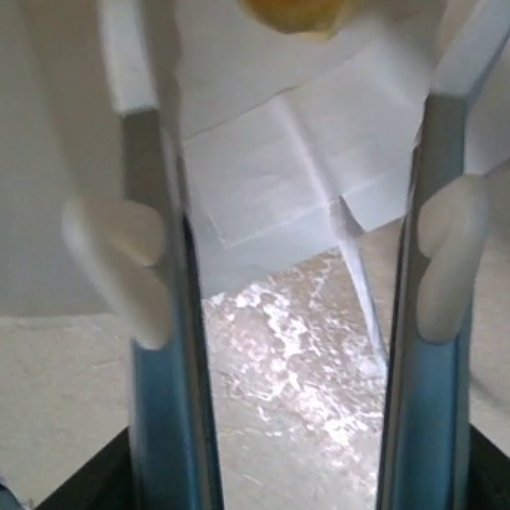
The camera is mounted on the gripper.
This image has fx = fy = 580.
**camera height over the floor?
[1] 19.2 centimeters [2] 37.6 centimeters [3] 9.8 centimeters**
1

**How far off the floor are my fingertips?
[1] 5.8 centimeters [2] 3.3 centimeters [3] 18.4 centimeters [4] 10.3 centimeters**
4

